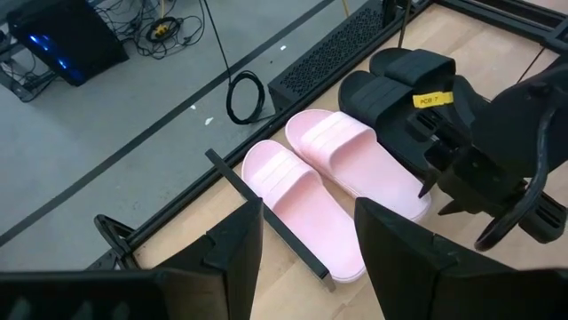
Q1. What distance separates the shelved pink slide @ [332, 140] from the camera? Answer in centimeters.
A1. ~43.2 centimeters

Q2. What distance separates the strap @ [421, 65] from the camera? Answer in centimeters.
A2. ~46.8 centimeters

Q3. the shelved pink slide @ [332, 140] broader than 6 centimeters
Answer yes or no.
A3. yes

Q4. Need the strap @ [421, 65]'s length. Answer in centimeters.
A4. ~9.9 centimeters

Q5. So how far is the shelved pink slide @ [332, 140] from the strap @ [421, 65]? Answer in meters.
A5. ~0.201 meters

